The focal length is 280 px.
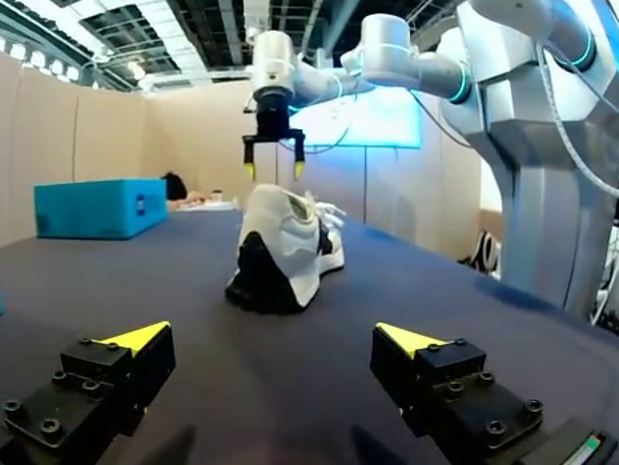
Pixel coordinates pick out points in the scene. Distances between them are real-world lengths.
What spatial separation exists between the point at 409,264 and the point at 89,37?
271.23 inches

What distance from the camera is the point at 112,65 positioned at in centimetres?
470.8

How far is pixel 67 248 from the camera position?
422 mm

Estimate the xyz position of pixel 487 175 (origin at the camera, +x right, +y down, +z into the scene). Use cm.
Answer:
(200.6, -60.0, 263.5)

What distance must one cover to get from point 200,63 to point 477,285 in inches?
252.42

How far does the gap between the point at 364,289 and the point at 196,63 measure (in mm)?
6380

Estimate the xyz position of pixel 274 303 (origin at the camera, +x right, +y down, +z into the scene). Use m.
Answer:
(-0.033, 0.070, 0.273)

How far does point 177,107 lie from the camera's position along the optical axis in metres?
2.352

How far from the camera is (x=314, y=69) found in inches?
26.32

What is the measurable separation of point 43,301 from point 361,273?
1.389ft

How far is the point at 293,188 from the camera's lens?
2.429 meters

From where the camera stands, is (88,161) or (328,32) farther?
(328,32)

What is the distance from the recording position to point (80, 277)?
0.291m

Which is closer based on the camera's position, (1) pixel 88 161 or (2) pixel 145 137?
(1) pixel 88 161

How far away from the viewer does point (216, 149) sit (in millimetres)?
2400

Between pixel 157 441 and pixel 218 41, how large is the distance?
6988 mm

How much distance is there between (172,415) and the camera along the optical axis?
12.1 centimetres

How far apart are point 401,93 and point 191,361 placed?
7.369 ft

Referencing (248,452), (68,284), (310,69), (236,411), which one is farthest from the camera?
(310,69)

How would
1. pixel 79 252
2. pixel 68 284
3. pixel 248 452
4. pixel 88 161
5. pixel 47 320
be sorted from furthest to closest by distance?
pixel 88 161 → pixel 79 252 → pixel 68 284 → pixel 47 320 → pixel 248 452

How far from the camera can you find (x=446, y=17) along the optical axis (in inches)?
143.13

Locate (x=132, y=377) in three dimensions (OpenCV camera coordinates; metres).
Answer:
(-0.050, 0.044, 0.062)

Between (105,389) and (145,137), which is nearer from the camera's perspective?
(105,389)
